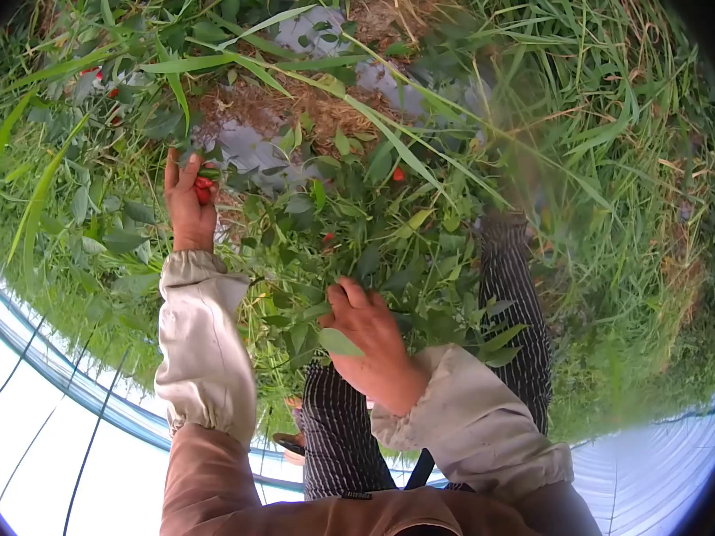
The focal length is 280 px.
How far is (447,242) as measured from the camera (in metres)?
0.333

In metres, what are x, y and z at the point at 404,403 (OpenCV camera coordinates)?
(0.049, 0.136, 0.250)

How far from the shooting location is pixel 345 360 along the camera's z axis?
0.915ft

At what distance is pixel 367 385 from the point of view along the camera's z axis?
0.871 ft

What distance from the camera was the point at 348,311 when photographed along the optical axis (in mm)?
306

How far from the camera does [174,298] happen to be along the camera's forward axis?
27.5cm

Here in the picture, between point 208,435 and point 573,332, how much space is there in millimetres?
922

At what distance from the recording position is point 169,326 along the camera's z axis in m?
0.284

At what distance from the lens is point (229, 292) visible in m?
0.338

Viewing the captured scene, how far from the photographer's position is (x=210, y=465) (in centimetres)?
16.8

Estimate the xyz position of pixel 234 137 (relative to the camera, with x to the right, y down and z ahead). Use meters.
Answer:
(-0.272, -0.296, 0.522)

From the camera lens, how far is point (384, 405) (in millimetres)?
258

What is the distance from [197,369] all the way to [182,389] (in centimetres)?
3.5

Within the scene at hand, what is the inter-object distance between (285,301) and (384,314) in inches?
6.38

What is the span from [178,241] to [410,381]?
342 millimetres

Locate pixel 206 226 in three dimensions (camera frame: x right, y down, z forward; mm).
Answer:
(-213, -59, 346)

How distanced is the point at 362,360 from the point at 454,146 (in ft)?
1.291
